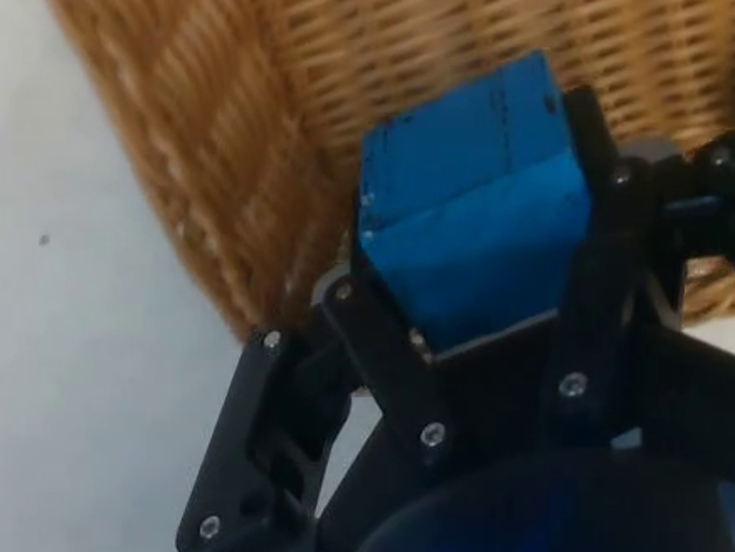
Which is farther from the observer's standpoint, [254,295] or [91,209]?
[91,209]

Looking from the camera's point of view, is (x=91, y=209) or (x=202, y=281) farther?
(x=91, y=209)

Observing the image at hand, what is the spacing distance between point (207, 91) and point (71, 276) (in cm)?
11.7

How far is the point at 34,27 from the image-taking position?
0.310 m

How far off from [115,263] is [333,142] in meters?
0.097

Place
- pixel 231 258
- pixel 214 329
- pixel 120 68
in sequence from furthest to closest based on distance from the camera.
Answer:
1. pixel 214 329
2. pixel 231 258
3. pixel 120 68

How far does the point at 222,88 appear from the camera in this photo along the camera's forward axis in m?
0.278

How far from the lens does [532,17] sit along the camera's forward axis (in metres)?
0.285

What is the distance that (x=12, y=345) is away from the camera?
0.378 meters

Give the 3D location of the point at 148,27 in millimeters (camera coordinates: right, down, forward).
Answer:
(-54, -61, 255)

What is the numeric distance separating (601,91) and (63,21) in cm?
14.8

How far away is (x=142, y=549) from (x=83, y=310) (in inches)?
4.92

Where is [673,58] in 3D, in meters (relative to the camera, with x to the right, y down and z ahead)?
(0.085, -0.060, 0.289)

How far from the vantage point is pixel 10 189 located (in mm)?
342

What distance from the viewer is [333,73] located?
29.8cm

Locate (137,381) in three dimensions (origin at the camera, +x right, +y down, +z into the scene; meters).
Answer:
(-0.087, 0.040, 0.383)

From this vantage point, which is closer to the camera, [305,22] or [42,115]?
[305,22]

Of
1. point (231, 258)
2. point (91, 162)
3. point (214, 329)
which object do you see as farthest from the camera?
point (214, 329)

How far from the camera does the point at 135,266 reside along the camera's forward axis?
1.164 ft

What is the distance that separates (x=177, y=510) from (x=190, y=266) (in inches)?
6.87

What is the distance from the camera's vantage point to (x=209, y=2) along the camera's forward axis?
274 mm

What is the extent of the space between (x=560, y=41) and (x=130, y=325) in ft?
0.594

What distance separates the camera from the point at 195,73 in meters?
0.270
